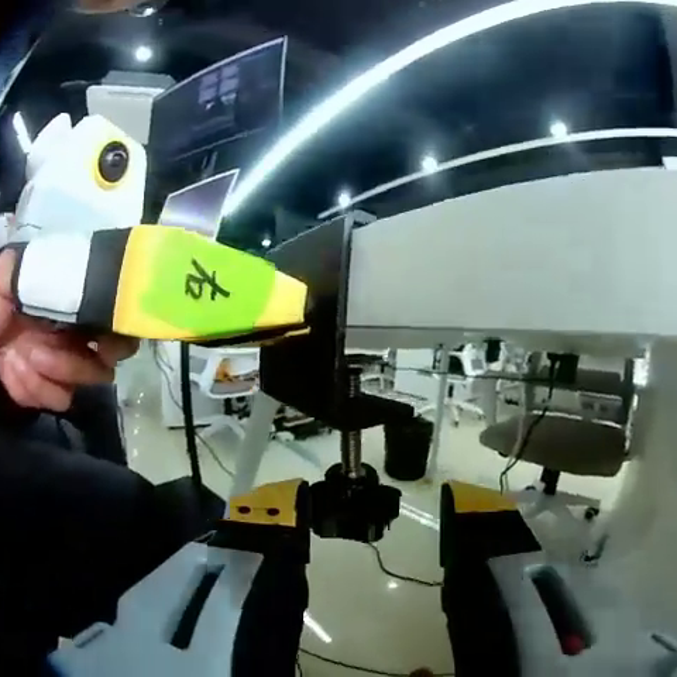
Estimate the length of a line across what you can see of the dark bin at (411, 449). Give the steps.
Real span ≈ 22.4 cm
Opposite edges: (385, 449), (429, 449)
Apparent span = 429 - 385 = 44 px
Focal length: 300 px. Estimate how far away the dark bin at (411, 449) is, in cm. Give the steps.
Distance = focal length * real span / apparent span = 300 * 22.4 / 44 = 152.7 cm
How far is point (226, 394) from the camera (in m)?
1.36
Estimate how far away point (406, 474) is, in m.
1.41
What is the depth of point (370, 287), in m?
0.07
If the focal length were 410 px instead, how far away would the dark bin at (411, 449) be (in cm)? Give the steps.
Distance = focal length * real span / apparent span = 410 * 22.4 / 44 = 208.7 cm
